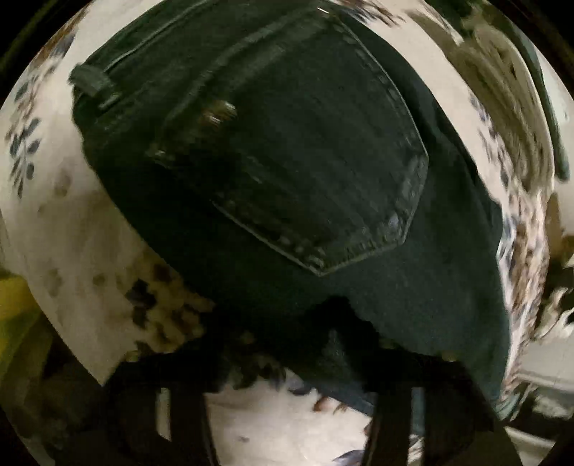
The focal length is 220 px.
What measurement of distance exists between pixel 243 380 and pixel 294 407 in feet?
0.139

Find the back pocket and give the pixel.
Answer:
[316, 151]

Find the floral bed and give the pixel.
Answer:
(89, 251)

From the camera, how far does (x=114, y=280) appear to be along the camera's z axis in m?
0.090

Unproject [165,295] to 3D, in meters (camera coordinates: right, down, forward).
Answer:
(-0.066, 0.028, 0.100)

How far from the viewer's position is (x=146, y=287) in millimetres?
97

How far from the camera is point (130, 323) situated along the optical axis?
0.092m

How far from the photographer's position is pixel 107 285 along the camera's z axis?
88mm

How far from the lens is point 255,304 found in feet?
0.348

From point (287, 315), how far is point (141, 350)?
0.088 metres

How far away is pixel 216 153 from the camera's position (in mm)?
103

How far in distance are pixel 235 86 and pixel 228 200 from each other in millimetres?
69

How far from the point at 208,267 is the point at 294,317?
5.0 centimetres

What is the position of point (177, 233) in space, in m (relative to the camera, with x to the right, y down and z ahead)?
(-0.056, -0.004, 0.098)

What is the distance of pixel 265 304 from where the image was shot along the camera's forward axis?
107mm

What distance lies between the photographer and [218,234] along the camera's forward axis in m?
0.103
